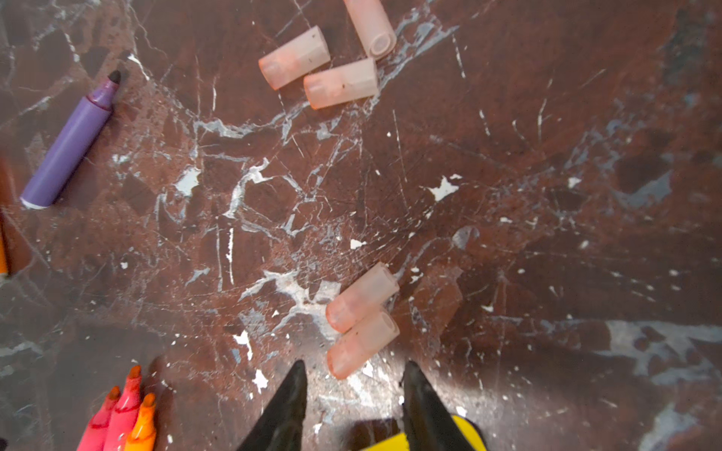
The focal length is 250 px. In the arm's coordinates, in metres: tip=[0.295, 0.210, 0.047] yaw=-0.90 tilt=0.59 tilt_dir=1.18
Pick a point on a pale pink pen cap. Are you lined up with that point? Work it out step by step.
Pale pink pen cap: at (362, 298)
Spot straight below the gripper: (366, 344)
Gap right in the image ≈ -0.002 m
Gap up in the image ≈ 0.020 m
Image right, in the arm's axes = (cos(yaw), sin(yaw)) = (cos(-0.90), sin(-0.90)) = (0.622, -0.783)
Image up, in the arm's axes = (-sin(yaw), cos(yaw)) = (0.783, 0.622)
Move = gap right × image right + gap up × image up = -0.002 × (0.622, -0.783) + 0.020 × (0.783, 0.622) = (0.014, 0.014) m
Target = tip + move = (0.295, 0.210) + (0.014, 0.014) = (0.309, 0.224) m
Distance to move = √(0.014² + 0.014²) = 0.01980 m
Lined up (within 0.02 m)? 0.01980 < 0.02, so yes
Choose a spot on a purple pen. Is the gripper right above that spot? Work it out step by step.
Purple pen: at (94, 110)
Spot straight below the gripper: (366, 344)
Gap right in the image ≈ -0.192 m
Gap up in the image ≈ 0.132 m
Image right, in the arm's axes = (cos(yaw), sin(yaw)) = (cos(-0.90), sin(-0.90)) = (0.622, -0.783)
Image up, in the arm's axes = (-sin(yaw), cos(yaw)) = (0.783, 0.622)
Move = gap right × image right + gap up × image up = -0.192 × (0.622, -0.783) + 0.132 × (0.783, 0.622) = (-0.016, 0.232) m
Target = tip + move = (0.295, 0.210) + (-0.016, 0.232) = (0.279, 0.442) m
Distance to move = √((-0.016)² + 0.232²) = 0.233 m
Lined up (within 0.02 m)? 0.233 ≥ 0.02, so no
